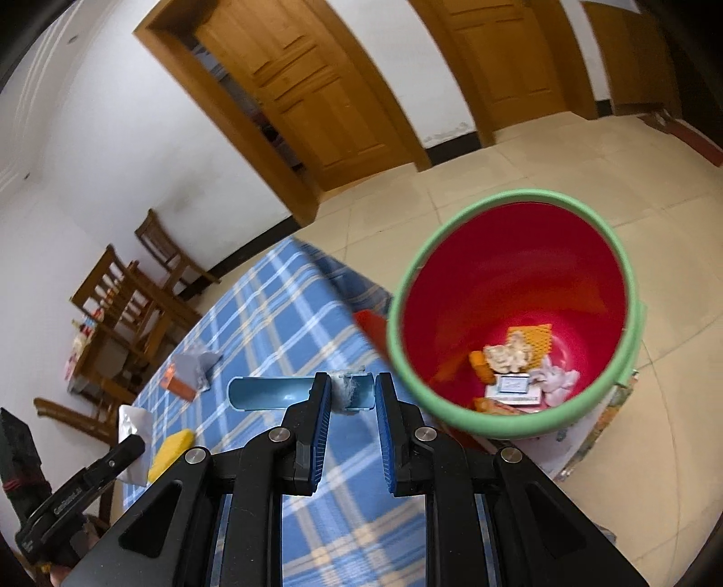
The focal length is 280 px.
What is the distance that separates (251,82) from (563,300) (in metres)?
2.16

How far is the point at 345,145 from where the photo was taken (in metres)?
1.72

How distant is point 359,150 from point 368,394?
197.7 cm

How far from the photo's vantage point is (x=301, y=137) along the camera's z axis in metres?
1.74

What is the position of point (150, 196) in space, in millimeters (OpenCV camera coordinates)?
(-1610, -885, 1629)

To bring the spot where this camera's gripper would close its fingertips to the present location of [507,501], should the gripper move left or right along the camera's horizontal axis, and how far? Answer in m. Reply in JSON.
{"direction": "right", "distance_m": 0.036}

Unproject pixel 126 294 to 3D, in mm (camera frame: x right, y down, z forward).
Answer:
(-1245, -79, 1140)

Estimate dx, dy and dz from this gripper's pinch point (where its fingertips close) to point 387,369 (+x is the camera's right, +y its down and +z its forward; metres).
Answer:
(0.023, 0.008, 0.076)

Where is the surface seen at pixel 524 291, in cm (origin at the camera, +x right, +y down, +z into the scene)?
(25.0, -2.7, 36.0)

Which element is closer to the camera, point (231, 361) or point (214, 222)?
point (231, 361)

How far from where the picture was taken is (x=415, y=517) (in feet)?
0.41

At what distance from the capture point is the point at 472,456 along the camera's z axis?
0.226ft

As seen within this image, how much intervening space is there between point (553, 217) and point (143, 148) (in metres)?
2.30

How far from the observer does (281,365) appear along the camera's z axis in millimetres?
271

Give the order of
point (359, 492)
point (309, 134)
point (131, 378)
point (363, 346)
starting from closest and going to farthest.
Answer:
1. point (359, 492)
2. point (363, 346)
3. point (131, 378)
4. point (309, 134)

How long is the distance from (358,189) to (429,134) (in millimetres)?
648

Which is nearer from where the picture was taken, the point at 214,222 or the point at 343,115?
the point at 343,115

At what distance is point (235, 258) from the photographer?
2.16 m

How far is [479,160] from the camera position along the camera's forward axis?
1305mm

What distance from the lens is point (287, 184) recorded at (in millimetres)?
1724

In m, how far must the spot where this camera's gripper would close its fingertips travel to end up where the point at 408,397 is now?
0.07

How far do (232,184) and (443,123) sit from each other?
1.41 meters

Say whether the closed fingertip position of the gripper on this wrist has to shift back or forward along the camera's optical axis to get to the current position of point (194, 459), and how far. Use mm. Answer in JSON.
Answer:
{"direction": "back", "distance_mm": 69}

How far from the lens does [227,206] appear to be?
5.835 ft

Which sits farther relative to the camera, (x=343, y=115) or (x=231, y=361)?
(x=343, y=115)

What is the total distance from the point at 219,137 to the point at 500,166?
1657 mm

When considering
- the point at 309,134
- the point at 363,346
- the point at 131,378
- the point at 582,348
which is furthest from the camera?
the point at 309,134
